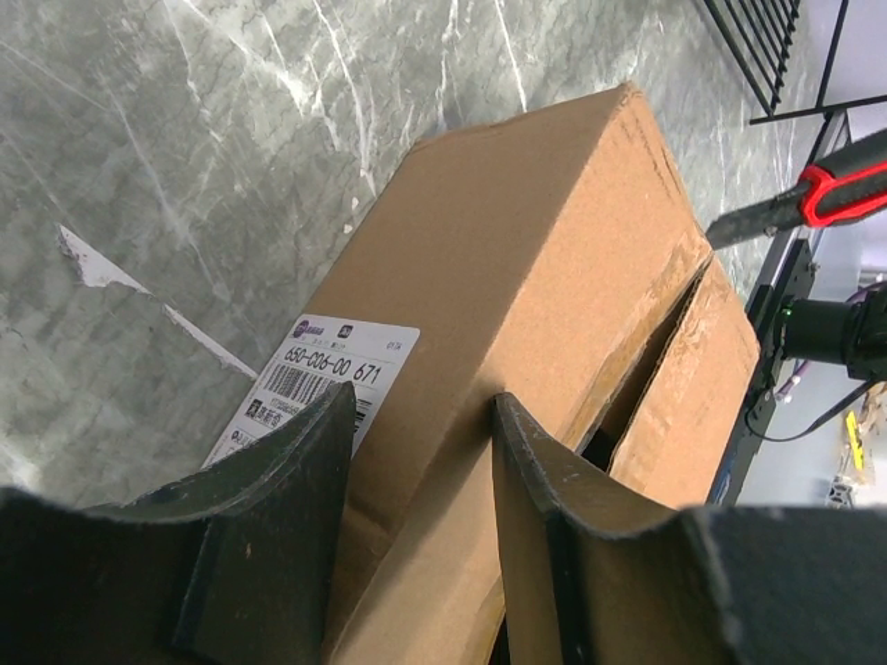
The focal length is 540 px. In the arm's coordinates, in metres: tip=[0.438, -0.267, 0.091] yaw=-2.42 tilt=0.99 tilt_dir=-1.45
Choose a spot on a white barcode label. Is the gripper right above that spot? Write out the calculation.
White barcode label: pixel (325, 349)
Where the gripper would land: (420, 400)
Error right in the image ≈ -0.002 m
Error up in the image ≈ 0.008 m
Image right, in the arm's axes = (cos(yaw), sin(yaw)) = (cos(-2.42), sin(-2.42)) = (-0.751, -0.661)
Image up, in the arm's axes = (-sin(yaw), cos(yaw)) = (0.661, -0.751)
Move = error right × image right + error up × image up = -0.002 × (-0.751, -0.661) + 0.008 × (0.661, -0.751) = (0.007, -0.005) m
New position = tip + move = (0.438, -0.267) + (0.007, -0.005) = (0.445, -0.272) m
Length of the move = √(0.007² + (-0.005)²) = 0.009 m
Lined up (within 0.02 m)? 0.009 < 0.02, so yes
